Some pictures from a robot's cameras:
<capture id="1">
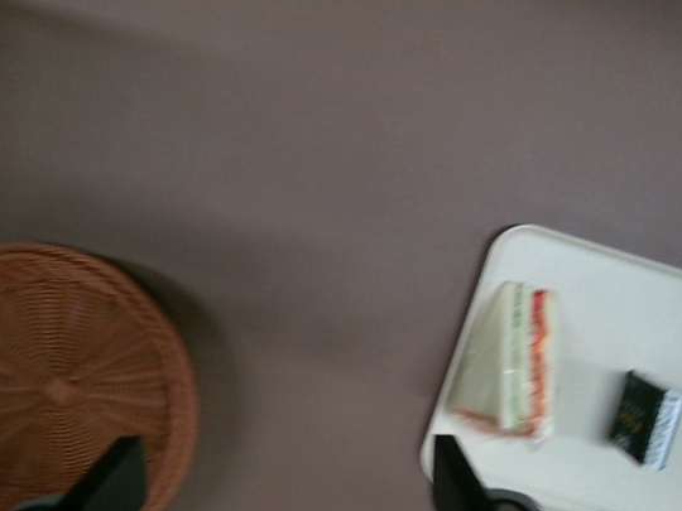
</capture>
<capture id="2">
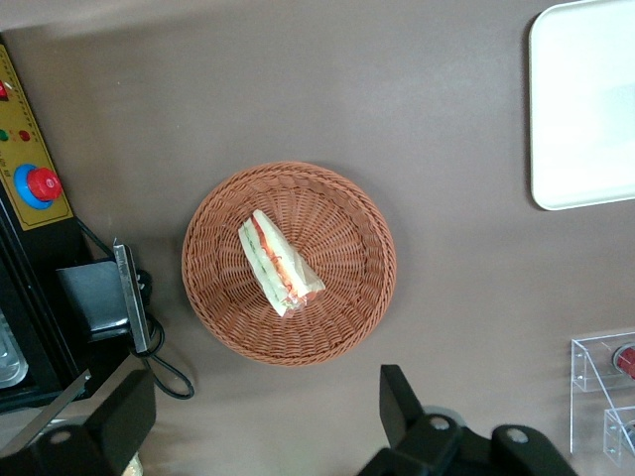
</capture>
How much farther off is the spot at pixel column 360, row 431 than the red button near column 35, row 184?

~18.6 cm

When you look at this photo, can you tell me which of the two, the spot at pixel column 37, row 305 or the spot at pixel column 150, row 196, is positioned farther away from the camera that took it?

The spot at pixel column 150, row 196

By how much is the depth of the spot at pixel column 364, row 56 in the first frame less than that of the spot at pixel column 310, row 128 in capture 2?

7.5 cm

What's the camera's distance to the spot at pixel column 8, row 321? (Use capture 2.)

~45.4 cm

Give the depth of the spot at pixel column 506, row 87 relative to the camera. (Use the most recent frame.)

~51.5 cm

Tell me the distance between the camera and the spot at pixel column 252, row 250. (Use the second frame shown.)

~50.9 cm

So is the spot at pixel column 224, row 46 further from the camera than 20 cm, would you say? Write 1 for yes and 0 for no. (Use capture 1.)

1

